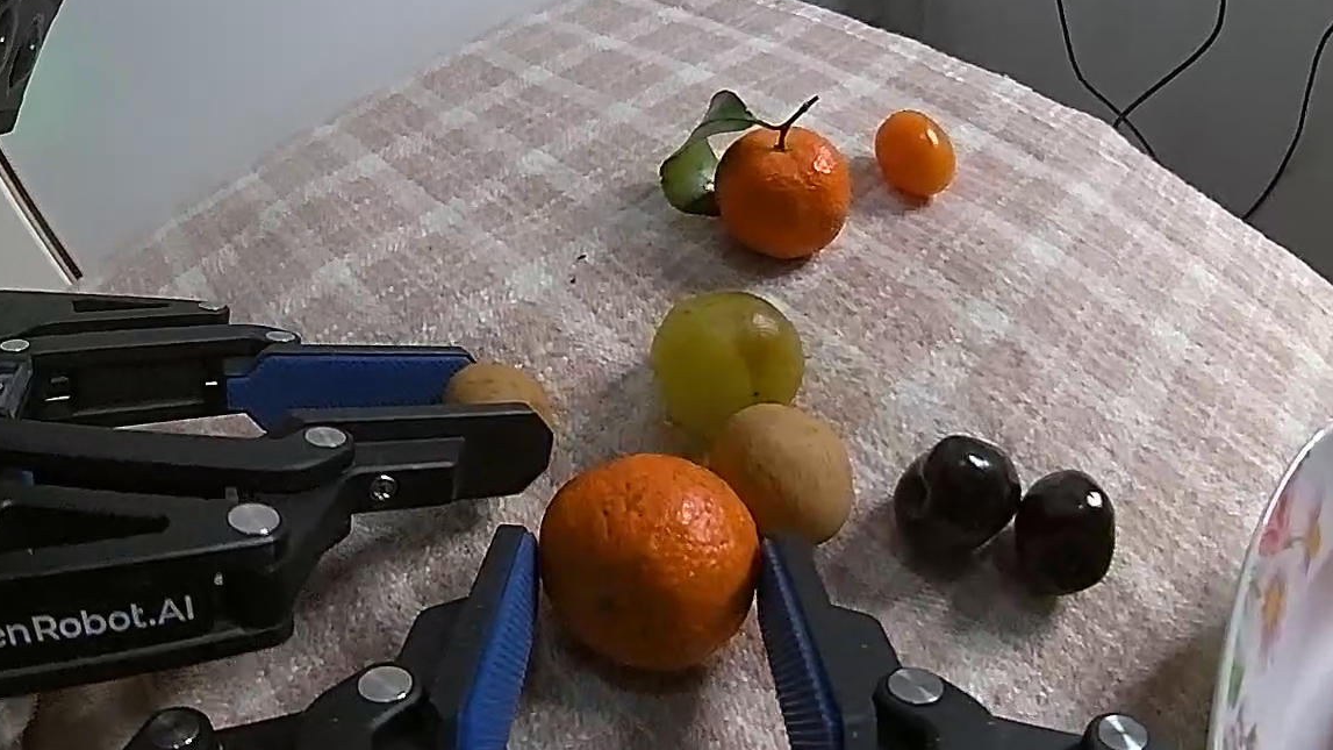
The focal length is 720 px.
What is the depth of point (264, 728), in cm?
7.1
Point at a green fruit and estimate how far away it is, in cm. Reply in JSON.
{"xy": [723, 355], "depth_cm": 14.8}
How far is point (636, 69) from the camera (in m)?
0.270
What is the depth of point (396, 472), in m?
0.115
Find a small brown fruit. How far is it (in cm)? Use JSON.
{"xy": [787, 465], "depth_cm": 13.3}
